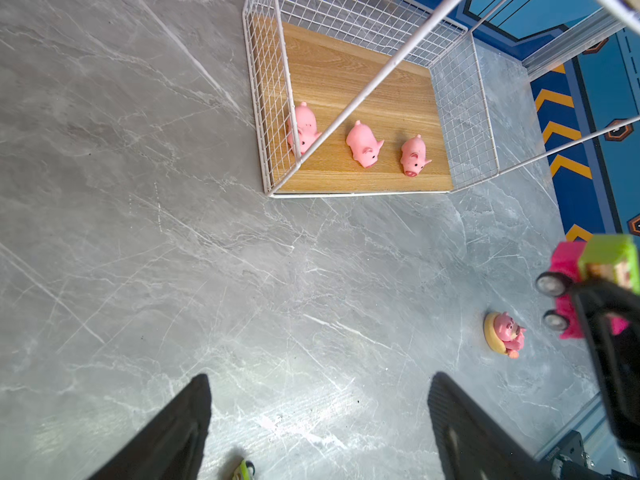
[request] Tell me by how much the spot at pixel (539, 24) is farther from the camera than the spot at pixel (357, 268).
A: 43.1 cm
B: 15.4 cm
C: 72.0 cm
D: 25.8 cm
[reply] D
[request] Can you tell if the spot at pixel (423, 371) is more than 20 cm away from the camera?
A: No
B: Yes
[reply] B
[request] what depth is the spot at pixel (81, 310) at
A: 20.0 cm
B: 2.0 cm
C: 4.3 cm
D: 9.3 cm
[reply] A
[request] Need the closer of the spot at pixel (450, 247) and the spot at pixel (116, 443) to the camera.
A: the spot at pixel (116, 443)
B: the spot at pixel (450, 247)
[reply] A
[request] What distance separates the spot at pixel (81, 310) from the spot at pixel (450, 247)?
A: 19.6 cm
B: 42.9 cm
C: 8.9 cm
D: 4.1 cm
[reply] B
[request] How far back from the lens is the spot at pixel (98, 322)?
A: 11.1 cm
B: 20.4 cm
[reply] B
